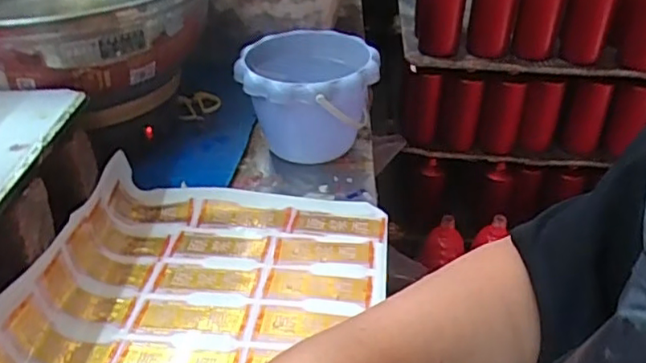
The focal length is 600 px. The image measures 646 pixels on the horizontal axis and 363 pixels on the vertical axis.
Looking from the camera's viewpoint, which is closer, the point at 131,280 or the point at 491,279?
the point at 491,279

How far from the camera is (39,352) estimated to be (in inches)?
17.58

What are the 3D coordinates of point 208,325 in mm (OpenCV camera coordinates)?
(-92, 116, 483)

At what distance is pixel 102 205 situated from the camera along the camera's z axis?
56.0 cm

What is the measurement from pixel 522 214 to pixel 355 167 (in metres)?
0.853

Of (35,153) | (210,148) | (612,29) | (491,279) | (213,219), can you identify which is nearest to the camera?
(491,279)

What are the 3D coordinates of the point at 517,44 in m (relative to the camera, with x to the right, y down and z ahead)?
(0.402, -0.282, 1.240)

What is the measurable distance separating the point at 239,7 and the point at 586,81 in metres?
0.817

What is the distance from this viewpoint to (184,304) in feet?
1.653

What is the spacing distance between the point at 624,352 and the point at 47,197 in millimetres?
412

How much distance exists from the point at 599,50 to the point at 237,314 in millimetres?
1048

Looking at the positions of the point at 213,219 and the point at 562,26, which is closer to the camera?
the point at 213,219

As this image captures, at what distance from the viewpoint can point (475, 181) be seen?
1415 millimetres

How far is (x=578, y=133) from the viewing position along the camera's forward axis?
1.355m

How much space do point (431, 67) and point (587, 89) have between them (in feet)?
1.107

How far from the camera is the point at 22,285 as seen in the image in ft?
1.467

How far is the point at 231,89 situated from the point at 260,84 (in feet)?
0.597

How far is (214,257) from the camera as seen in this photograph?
0.556 metres

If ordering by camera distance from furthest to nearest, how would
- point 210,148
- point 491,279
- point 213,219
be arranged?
point 210,148
point 213,219
point 491,279

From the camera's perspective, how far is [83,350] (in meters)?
0.466

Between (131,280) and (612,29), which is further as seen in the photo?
(612,29)

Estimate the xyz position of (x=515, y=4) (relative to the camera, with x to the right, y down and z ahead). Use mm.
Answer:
(414, -381, 1294)

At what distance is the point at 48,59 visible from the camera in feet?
1.724
